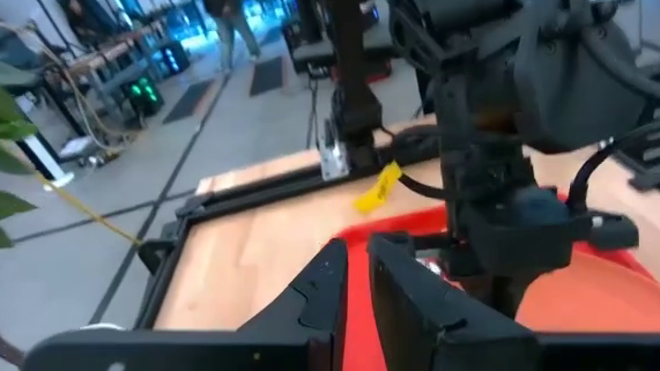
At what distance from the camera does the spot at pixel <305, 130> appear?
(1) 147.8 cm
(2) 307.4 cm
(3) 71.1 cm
(2)
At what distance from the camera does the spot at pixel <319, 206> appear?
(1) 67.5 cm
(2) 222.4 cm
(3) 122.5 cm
(1)
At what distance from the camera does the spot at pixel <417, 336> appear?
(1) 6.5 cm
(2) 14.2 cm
(1)
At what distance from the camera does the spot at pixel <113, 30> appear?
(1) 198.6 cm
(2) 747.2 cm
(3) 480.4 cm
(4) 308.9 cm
(3)
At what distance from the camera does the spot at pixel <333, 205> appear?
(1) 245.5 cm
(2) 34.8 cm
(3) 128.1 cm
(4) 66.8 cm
(4)
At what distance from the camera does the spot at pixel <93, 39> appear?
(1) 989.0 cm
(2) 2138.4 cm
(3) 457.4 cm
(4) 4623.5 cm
(3)
